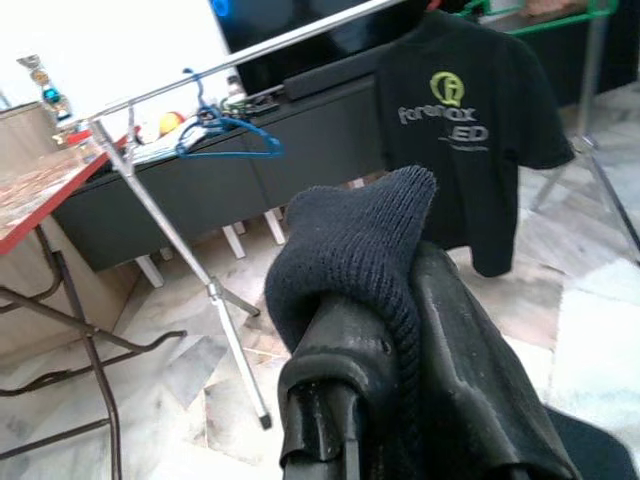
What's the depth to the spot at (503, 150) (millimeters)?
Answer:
Roughly 880 millimeters
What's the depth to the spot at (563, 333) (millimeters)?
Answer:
Roughly 1000 millimeters
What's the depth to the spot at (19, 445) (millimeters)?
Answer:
Roughly 1239 millimeters
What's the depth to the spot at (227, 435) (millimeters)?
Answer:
Roughly 1043 millimeters
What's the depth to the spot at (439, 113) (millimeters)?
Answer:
Roughly 931 millimeters
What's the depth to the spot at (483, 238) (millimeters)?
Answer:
Roughly 1043 millimeters
